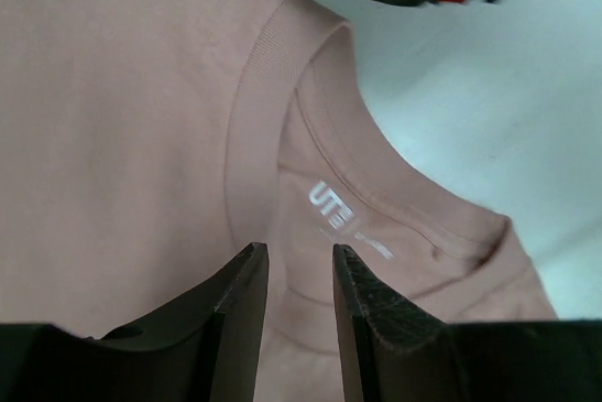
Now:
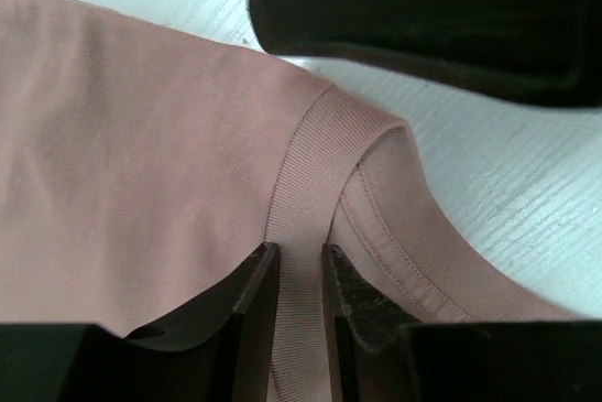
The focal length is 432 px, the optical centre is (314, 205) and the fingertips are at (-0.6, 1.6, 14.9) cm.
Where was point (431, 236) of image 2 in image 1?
[359, 126]
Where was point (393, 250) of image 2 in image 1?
[331, 137]
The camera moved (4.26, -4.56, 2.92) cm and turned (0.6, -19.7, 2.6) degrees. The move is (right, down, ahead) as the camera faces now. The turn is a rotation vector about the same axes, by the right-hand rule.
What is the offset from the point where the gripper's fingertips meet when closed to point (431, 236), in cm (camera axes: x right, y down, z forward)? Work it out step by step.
In image 1: (359, 126)
Lens distortion: small
Without the rotation = (359, 126) rotated by (-0.6, 19.7, -2.6) degrees = (517, 117)
Parallax in y = 117 − 236 = -119 px
Pixels from centre = 117 − 205 = -88 px
Depth = (focal length × move down − pixels from centre × move ahead) / parallax = (432 × (-4.56) − (-88) × 2.92) / (-119) = (-1969.92 − (-256.96)) / (-119) = -1712.96 / (-119) = 14.4 cm
Right of the camera = (x − centre x) × depth / focal length = (431 − 314) × 14.4 / 432 = 3.9 cm
Down from the camera = (y − centre y) × depth / focal length = (236 − 205) × 14.4 / 432 = 1.0 cm
From the fingertips = (right, down, depth) − fingertips = (3.9, 1.0, 14.4) − (-0.6, 1.6, 14.9) = (4.5, -0.6, -0.5) cm
Between the fingers? maybe
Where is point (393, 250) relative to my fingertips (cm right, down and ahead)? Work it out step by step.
In image 1: (331, 137)
Lens distortion: small
Without the rotation = (331, 137) rotated by (-0.6, 19.7, -2.6) degrees = (485, 132)
Parallax in y = 132 − 250 = -118 px
Pixels from centre = 132 − 205 = -73 px
Depth = (focal length × move down − pixels from centre × move ahead) / parallax = (432 × (-4.56) − (-73) × 2.92) / (-118) = (-1969.92 − (-213.16)) / (-118) = -1756.76 / (-118) = 14.9 cm
Right of the camera = (x − centre x) × depth / focal length = (393 − 314) × 14.9 / 432 = 2.7 cm
Down from the camera = (y − centre y) × depth / focal length = (250 − 205) × 14.9 / 432 = 1.6 cm
From the fingertips = (right, down, depth) − fingertips = (2.7, 1.6, 14.9) − (-0.6, 1.6, 14.9) = (3.3, 0.0, 0.0) cm
Between the fingers? maybe
